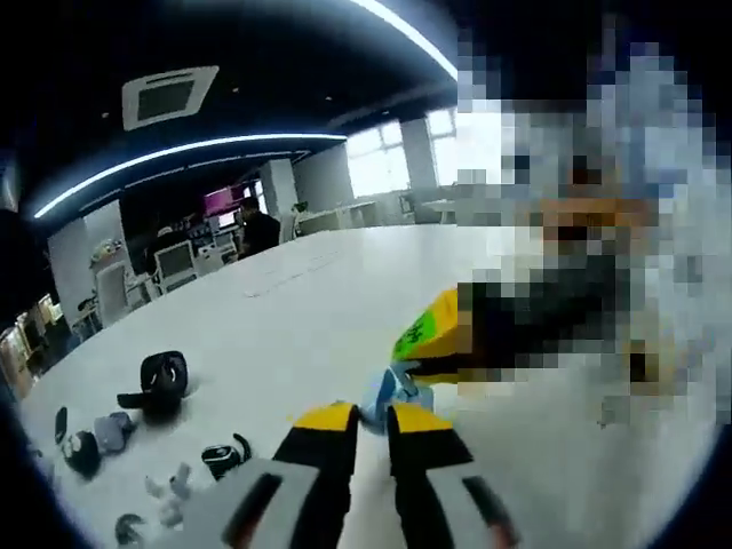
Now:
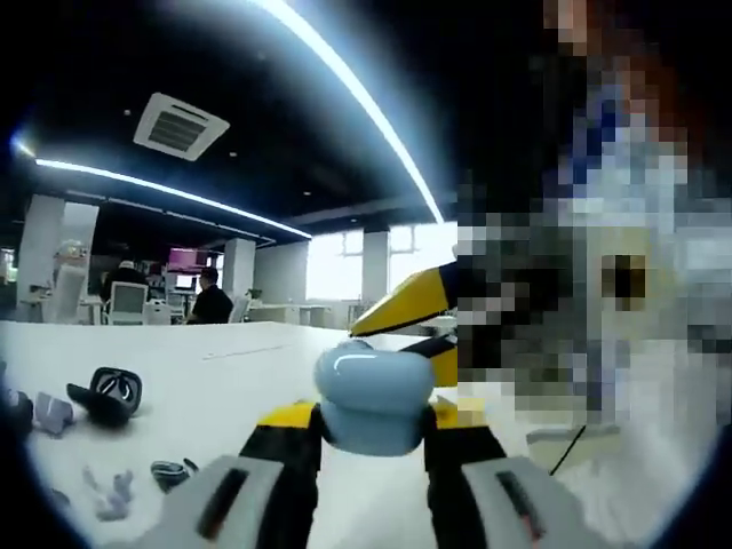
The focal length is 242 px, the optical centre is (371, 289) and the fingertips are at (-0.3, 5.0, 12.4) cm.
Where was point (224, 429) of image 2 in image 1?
[275, 383]
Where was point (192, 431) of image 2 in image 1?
[245, 394]
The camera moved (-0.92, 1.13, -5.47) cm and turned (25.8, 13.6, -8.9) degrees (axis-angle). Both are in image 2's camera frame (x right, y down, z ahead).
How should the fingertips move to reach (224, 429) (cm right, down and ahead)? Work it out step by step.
Match in image 1: (275, 383)
Lens distortion: too large to triangulate
Depth by eye ~ 18.6 cm
Right of the camera ~ -15.2 cm
Down from the camera ~ 14.5 cm
Offset = (right, down, depth) - fingertips = (-15.2, 14.5, 18.6) - (-0.3, 5.0, 12.4) = (-14.9, 9.5, 6.2) cm
Between the fingers? no
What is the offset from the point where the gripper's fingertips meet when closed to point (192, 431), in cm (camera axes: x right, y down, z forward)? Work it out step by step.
Match in image 1: (245, 394)
Lens distortion: too large to triangulate
Depth by eye ~ 16.2 cm
Right of the camera ~ -18.1 cm
Down from the camera ~ 14.4 cm
Offset = (right, down, depth) - fingertips = (-18.1, 14.4, 16.2) - (-0.3, 5.0, 12.4) = (-17.8, 9.4, 3.8) cm
Between the fingers? no
